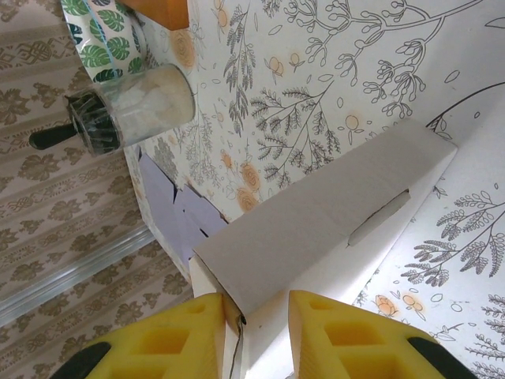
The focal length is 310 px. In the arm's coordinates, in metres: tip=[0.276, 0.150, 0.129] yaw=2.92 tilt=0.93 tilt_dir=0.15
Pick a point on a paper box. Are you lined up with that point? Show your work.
Paper box: pixel (331, 213)
Spot straight below the gripper: (267, 300)
Error right in the image ≈ -0.007 m, ignoring height (the point only appears right of the landing spot because of the viewpoint)
Error up in the image ≈ 0.009 m
Image right, in the arm's axes = (cos(yaw), sin(yaw)) = (cos(2.92), sin(2.92)) = (-0.976, 0.220)
Image up, in the arm's axes = (-sin(yaw), cos(yaw)) = (-0.220, -0.976)
Move = error right × image right + error up × image up = -0.007 × (-0.976, 0.220) + 0.009 × (-0.220, -0.976) = (0.005, -0.010) m
Target = tip + move = (0.276, 0.150) + (0.005, -0.010) = (0.281, 0.140) m
Distance to move = √(0.005² + (-0.010)²) = 0.011 m
Lined up (within 0.02 m)? 0.011 < 0.02, so yes
